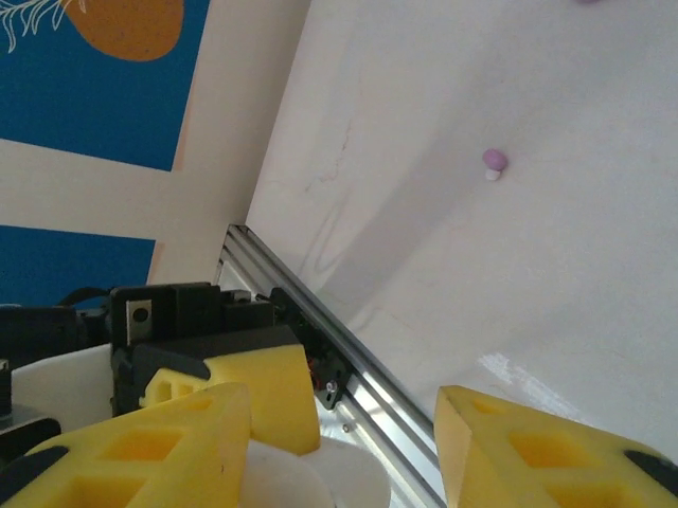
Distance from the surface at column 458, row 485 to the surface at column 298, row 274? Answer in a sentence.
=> Measured point to point, the surface at column 298, row 274 and the surface at column 458, row 485 are 0.526 m apart.
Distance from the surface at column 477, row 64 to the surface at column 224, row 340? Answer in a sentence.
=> Measured point to point, the surface at column 224, row 340 and the surface at column 477, row 64 are 0.368 m apart.
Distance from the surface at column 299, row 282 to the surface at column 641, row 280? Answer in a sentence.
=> Measured point to point, the surface at column 641, row 280 and the surface at column 299, row 282 are 0.409 m apart.
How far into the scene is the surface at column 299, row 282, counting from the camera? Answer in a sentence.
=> From the lens, the surface at column 299, row 282 is about 0.594 m away.
